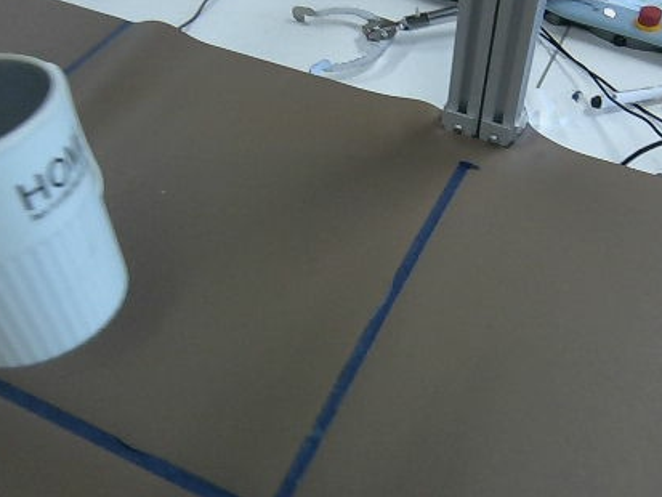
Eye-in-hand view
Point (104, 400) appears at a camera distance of 493 millimeters.
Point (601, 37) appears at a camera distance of 936 millimeters.
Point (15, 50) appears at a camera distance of 768 millimeters.
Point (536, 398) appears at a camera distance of 484 millimeters.
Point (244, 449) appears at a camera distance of 466 millimeters.
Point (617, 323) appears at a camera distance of 523 millimeters.
